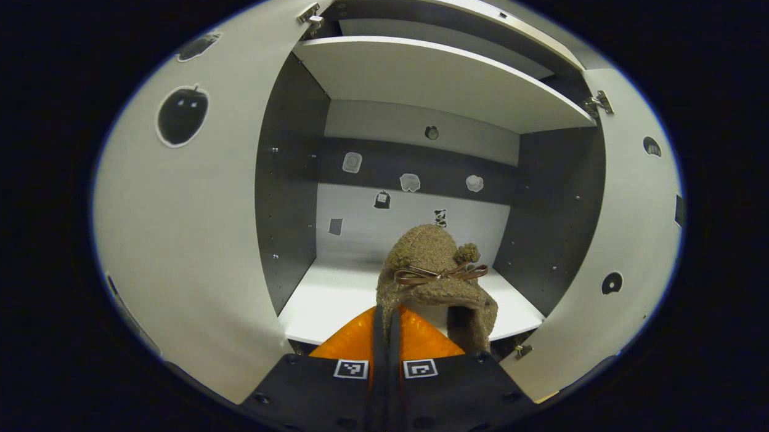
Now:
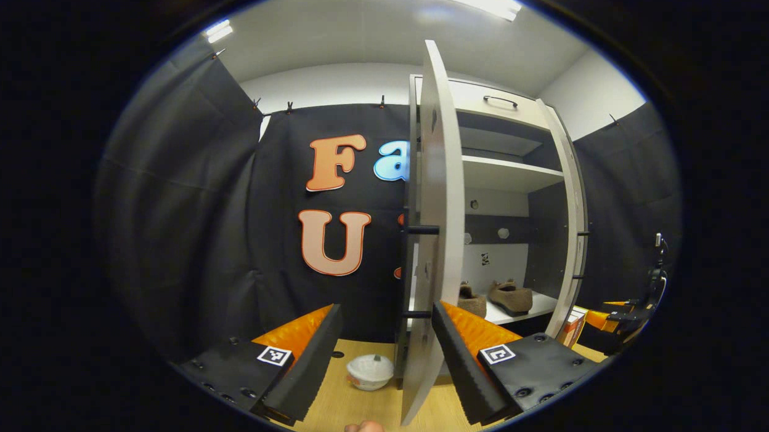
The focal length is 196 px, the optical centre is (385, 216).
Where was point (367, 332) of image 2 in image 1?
hidden
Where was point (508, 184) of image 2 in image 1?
[491, 109]
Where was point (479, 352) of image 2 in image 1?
on the gripper
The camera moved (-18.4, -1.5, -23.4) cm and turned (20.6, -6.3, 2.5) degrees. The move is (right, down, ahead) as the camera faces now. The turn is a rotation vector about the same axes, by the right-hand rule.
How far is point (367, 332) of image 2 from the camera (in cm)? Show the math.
Match in image 1: hidden, so can't triangulate
Depth ≈ 75.7 cm
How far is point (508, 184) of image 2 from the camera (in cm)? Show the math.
Match in image 1: (491, 109)
Lens distortion: too large to triangulate
Depth ≈ 57.7 cm
